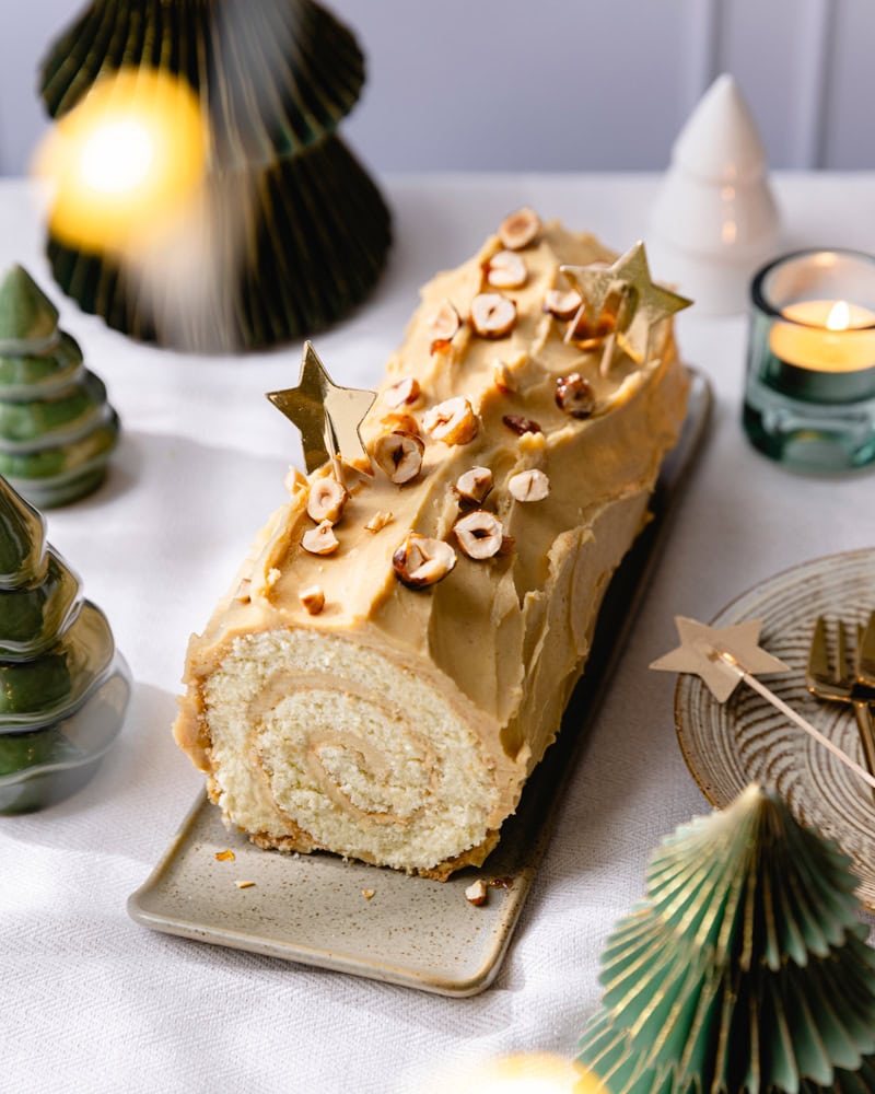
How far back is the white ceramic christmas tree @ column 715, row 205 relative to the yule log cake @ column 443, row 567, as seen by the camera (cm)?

About 25.1 centimetres.

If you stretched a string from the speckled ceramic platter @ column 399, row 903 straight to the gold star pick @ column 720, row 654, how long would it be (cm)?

About 13.2 centimetres.

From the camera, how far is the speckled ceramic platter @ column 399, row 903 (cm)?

About 64.9 centimetres.

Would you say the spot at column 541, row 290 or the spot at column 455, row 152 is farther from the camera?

The spot at column 455, row 152.

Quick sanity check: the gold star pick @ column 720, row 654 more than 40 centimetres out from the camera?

Yes.

